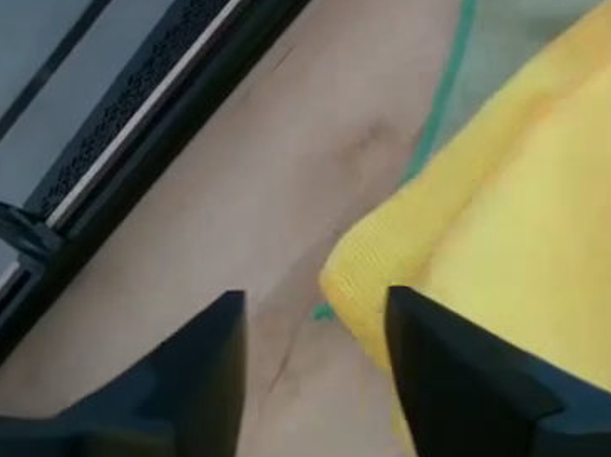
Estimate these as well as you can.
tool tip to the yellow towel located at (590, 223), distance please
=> ~5.1 inches
